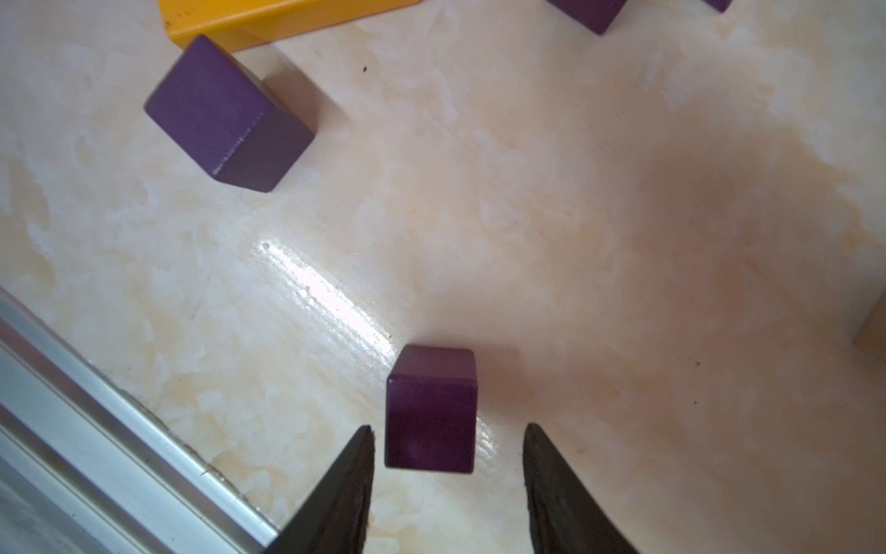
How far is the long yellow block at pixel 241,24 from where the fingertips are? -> 5.9 in.
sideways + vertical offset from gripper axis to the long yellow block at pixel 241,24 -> 2.9 in left / 4.3 in up.
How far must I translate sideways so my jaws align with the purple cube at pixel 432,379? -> 0.2 in left.
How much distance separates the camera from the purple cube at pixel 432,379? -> 3.9 in.
